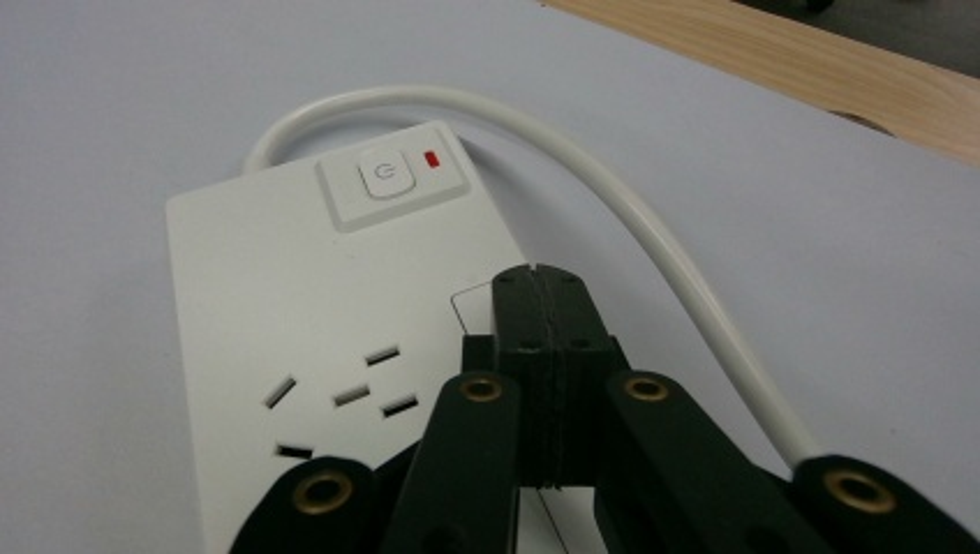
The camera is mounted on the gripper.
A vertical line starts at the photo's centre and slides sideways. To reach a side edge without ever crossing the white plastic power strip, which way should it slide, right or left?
right
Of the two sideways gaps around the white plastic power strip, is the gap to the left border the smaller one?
yes
